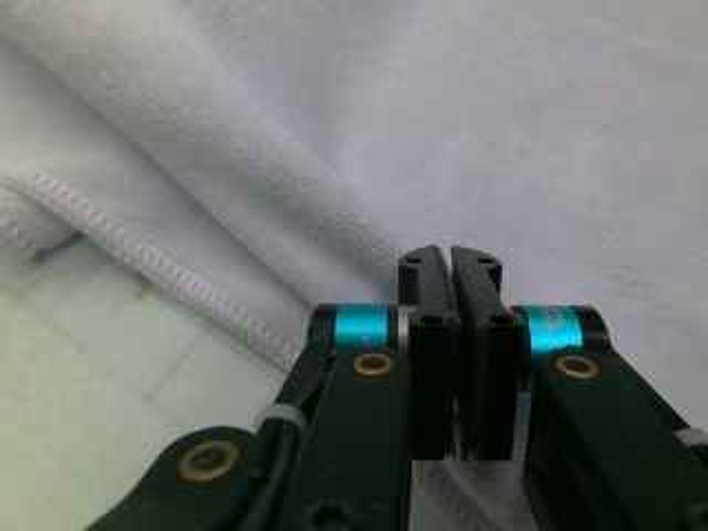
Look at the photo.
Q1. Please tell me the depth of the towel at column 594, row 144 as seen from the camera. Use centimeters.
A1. around 13.9 cm

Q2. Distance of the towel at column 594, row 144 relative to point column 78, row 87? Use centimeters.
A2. around 14.3 cm

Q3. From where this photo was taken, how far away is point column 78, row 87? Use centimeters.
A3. around 12.9 cm

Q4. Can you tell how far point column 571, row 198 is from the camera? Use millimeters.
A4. around 131 mm

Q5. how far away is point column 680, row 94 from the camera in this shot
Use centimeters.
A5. around 14.5 cm

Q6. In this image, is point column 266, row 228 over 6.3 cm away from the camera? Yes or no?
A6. yes

